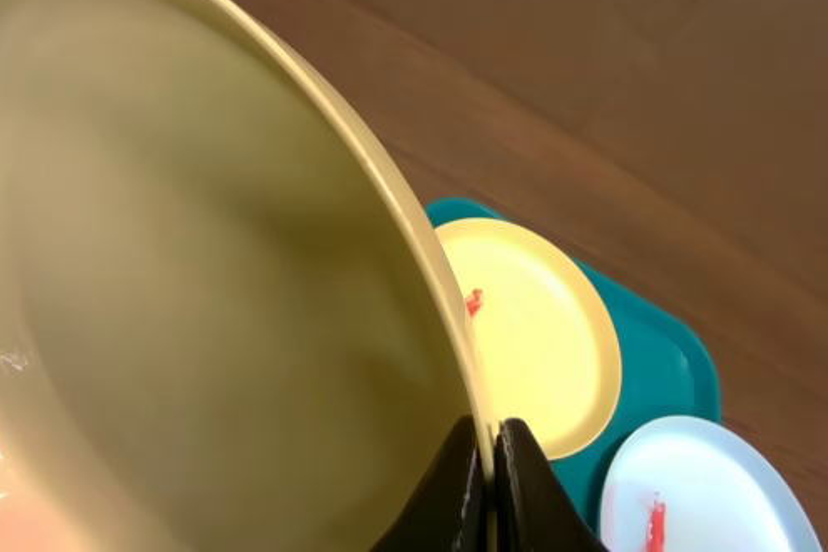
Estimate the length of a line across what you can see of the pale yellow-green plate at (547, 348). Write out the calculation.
Physical size ~ 18.0 cm
Edges: (507, 222), (578, 451)
Size in the image = sqrt((578 - 507)**2 + (451 - 222)**2) = 240 px
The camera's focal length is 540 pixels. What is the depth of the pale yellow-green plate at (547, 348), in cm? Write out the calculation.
Distance = focal length * physical size / size in the image = 540 * 18.0 / 240 = 40.5 cm
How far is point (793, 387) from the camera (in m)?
0.564
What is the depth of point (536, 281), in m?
0.448
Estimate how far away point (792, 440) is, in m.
0.514
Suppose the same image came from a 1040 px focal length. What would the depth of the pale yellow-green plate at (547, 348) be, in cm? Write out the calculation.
Distance = focal length * physical size / size in the image = 1040 * 18.0 / 240 = 78.0 cm
